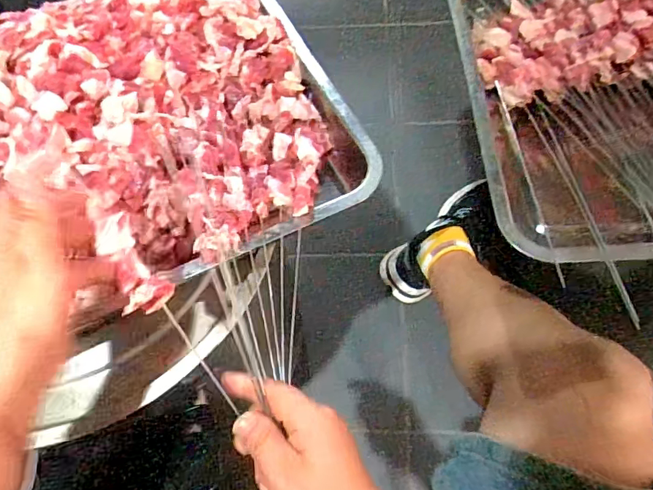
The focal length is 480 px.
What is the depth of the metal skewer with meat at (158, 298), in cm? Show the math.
Opposite edges: (104, 255), (238, 414)
True span ≈ 13.5 cm
Span in pixels = √((238 − 104)² + (414 − 255)²) = 208 px
Depth = focal length × true span / span in pixels = 480 × 13.5 / 208 = 31.2 cm
